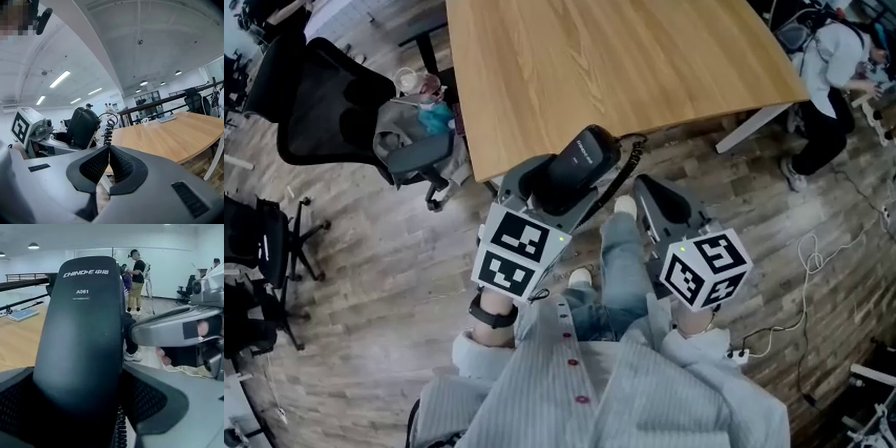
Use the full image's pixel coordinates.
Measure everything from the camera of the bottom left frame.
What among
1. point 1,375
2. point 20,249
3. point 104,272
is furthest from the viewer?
point 20,249

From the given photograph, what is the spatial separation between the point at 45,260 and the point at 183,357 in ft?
20.81

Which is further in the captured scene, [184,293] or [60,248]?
[184,293]

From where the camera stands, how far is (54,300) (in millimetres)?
96

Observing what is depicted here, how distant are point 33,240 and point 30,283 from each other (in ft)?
17.10

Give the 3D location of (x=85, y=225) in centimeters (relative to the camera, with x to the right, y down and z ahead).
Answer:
(-81.4, -445.9, 392.2)

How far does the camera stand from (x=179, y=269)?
5.09 m

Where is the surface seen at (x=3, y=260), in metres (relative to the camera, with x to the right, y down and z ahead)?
(-5.182, -3.571, 4.036)

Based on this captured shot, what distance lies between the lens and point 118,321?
103 millimetres

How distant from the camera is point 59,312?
0.10 meters

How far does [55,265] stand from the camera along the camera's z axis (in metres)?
4.77

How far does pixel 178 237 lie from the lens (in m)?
4.36

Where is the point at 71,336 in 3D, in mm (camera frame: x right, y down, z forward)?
(-31, 1, 96)

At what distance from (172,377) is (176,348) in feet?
0.34

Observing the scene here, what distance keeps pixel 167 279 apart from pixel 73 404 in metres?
6.35

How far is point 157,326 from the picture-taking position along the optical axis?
0.15m

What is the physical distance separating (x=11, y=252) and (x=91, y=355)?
717.2cm

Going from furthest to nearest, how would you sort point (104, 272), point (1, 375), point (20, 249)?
point (20, 249) > point (104, 272) > point (1, 375)

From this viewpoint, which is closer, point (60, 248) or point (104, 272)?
point (104, 272)

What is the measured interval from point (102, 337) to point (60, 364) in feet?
0.13

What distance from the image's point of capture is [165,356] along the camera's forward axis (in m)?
0.20

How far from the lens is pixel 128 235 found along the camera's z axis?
14.366 ft

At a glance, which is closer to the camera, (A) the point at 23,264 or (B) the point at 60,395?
(B) the point at 60,395
